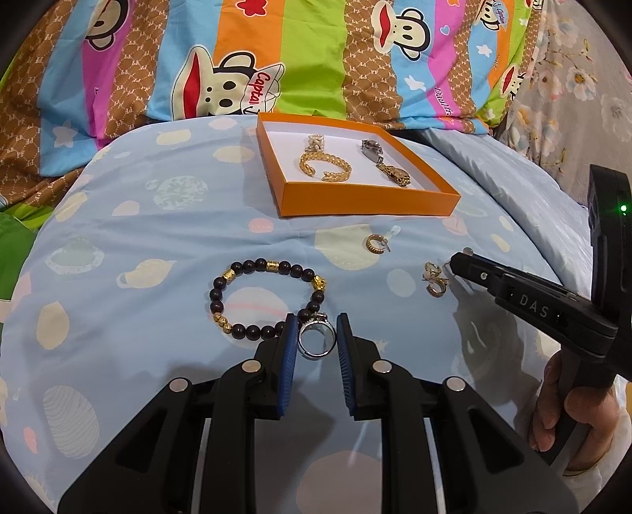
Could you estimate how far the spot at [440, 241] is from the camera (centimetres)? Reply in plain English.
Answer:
It's roughly 21.6 cm from the lens.
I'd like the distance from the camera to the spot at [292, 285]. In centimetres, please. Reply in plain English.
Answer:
Its depth is about 15.3 cm.
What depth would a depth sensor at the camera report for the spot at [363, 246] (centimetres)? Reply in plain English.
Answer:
The spot at [363, 246] sits about 18.6 cm away.
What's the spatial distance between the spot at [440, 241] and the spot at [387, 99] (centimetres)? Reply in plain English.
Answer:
39.4 cm
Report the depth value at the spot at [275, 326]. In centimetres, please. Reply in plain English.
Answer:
Estimated at 13.2 cm.
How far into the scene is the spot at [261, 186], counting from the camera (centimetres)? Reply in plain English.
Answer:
21.7 cm.
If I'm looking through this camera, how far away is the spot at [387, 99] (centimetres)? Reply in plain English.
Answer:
I'd say 43.3 cm.
